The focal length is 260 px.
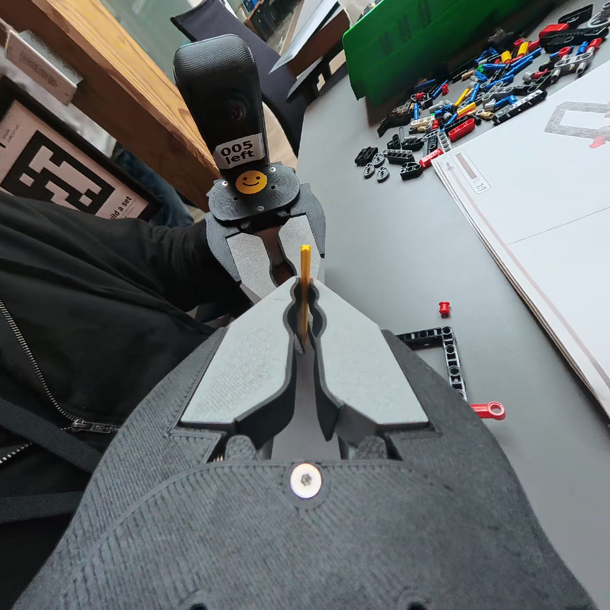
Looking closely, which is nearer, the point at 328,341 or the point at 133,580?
the point at 133,580

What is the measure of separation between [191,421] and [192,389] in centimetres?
1.0

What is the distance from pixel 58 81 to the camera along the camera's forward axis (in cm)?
58.6

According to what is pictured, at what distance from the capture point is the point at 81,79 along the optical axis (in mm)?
622

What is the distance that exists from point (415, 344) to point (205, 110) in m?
0.211

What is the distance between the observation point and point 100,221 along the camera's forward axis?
0.345 metres

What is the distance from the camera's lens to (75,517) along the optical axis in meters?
0.048

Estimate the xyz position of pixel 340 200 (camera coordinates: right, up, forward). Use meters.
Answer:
(0.048, 0.141, 0.345)

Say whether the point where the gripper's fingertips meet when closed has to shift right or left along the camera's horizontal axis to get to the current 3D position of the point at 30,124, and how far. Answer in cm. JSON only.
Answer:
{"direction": "left", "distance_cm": 54.0}

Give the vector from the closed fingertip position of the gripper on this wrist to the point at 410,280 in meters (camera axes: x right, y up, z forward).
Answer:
(0.094, 0.008, 0.075)

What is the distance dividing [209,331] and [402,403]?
0.334 metres

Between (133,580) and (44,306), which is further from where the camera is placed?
(44,306)

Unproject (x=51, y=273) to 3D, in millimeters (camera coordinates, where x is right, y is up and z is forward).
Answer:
(-249, 31, 251)

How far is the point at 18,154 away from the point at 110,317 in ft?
1.823

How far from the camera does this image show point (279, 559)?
0.133 feet

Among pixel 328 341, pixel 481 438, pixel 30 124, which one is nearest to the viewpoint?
pixel 481 438

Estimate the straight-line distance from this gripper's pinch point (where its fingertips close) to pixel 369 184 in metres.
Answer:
0.234

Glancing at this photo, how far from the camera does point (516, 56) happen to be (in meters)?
0.265

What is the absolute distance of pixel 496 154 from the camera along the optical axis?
0.232 meters

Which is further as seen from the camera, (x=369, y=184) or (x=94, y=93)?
(x=94, y=93)

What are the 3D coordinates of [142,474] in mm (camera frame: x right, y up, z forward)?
(-34, -36, 54)

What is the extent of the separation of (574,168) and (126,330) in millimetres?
418

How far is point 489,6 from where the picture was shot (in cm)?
29.5

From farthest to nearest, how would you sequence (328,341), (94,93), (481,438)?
(94,93)
(328,341)
(481,438)

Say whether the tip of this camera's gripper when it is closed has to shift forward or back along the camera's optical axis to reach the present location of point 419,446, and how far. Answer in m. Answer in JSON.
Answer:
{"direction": "back", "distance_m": 0.093}

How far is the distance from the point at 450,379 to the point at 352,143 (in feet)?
1.234

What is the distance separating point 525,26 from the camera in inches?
10.70
